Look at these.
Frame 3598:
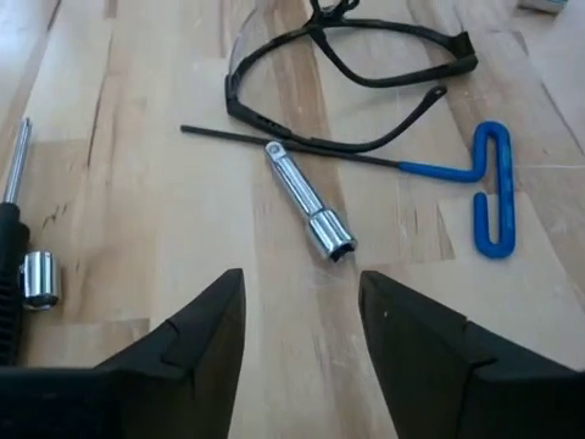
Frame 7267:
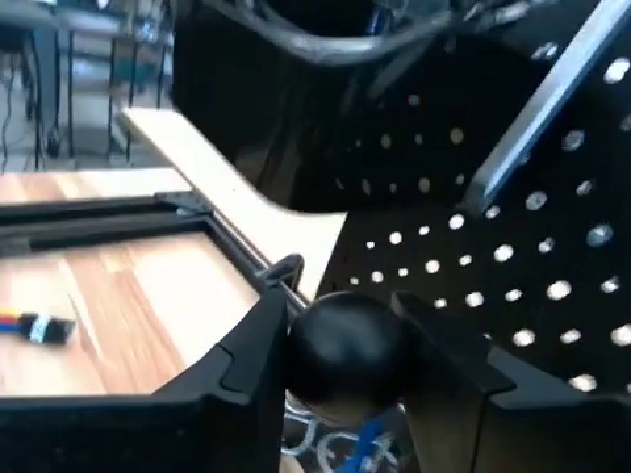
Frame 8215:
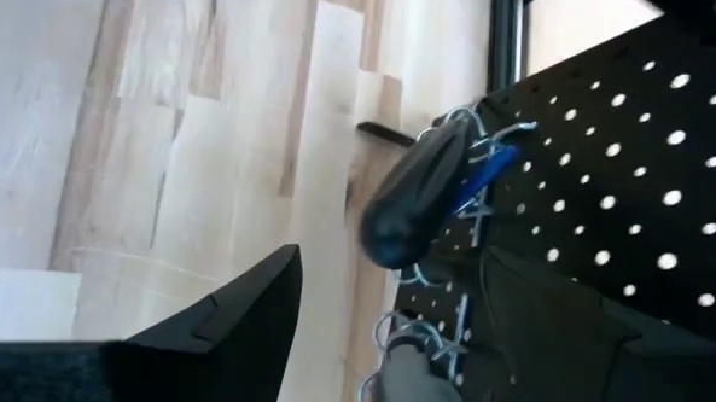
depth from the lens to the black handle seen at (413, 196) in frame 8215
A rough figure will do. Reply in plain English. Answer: The camera is 196 millimeters from the black handle seen at (413, 196) in frame 8215.
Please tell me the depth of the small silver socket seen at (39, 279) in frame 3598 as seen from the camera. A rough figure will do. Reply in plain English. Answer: Maybe 158 millimeters.
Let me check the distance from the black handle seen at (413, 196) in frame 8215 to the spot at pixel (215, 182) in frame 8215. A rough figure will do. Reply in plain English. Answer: About 161 millimeters.
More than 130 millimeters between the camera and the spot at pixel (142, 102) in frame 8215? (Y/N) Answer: Y.
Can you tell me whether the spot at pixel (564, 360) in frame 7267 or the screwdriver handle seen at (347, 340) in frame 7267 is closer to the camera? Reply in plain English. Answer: The screwdriver handle seen at (347, 340) in frame 7267, I think.
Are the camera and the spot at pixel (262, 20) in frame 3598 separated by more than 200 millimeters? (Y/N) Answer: Y.
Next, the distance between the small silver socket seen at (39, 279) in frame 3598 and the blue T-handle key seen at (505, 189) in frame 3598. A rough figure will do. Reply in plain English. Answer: Just about 213 millimeters.
